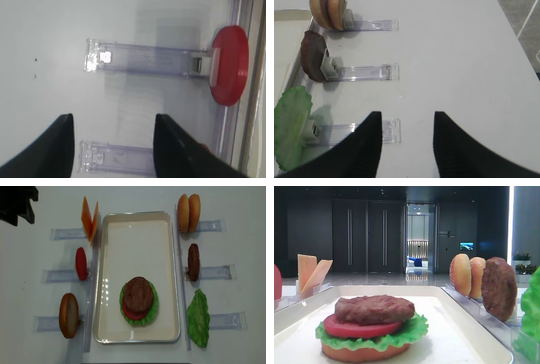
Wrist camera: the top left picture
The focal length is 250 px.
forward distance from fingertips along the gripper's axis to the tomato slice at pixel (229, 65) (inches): 5.0
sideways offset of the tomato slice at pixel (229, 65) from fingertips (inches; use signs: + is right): 4.5
